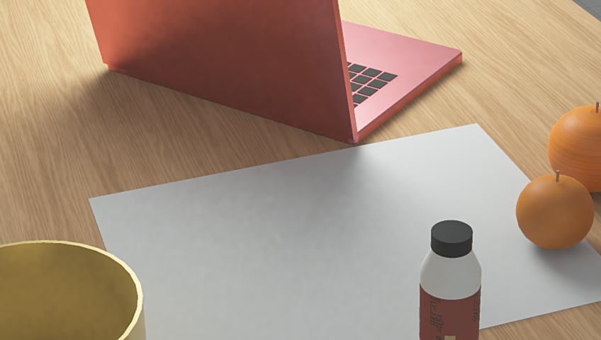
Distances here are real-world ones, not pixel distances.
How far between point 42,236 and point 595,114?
1.635 ft

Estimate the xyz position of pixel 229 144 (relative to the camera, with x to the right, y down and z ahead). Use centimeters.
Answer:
(-7.0, -2.5, 128.3)

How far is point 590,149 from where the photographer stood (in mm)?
1140

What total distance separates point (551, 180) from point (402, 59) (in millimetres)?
351

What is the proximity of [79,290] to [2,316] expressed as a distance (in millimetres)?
64

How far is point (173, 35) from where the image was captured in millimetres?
1326

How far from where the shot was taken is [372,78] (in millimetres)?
1365

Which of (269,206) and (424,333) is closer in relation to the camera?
(424,333)

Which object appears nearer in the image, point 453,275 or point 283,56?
point 453,275

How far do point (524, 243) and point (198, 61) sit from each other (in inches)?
15.76

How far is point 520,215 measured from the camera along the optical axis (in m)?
1.09

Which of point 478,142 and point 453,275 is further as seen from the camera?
point 478,142

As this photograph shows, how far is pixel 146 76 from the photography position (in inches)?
54.99

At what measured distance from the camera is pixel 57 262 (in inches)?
38.68

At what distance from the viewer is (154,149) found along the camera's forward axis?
1280 mm

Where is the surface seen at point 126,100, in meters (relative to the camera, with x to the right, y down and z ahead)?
(-0.182, -0.073, 1.371)

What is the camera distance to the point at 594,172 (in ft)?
3.76
